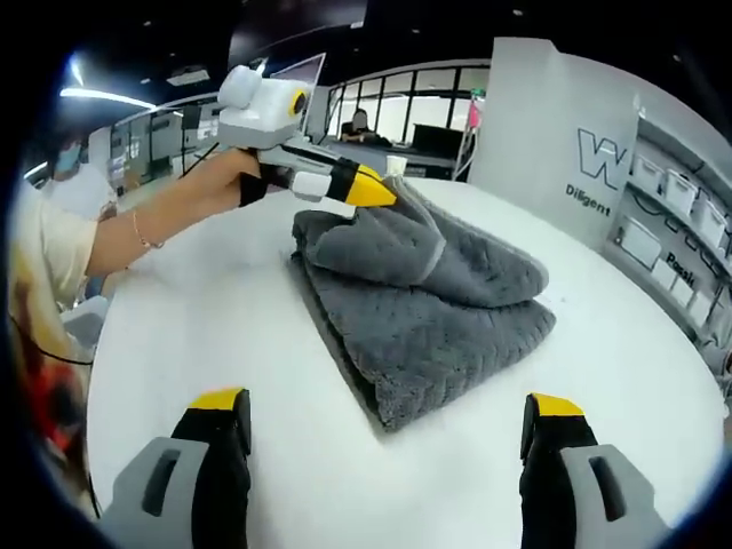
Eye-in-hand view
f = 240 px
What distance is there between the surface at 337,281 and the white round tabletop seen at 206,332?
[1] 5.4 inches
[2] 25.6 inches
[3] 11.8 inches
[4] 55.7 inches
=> 1
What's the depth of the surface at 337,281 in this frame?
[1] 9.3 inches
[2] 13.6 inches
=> 1
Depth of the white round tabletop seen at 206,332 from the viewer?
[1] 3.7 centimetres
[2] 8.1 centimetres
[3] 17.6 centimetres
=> 3
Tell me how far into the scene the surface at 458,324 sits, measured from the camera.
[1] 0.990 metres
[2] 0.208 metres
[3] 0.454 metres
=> 2
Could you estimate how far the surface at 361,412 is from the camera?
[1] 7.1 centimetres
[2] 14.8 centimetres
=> 2
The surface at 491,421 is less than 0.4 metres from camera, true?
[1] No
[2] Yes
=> 2
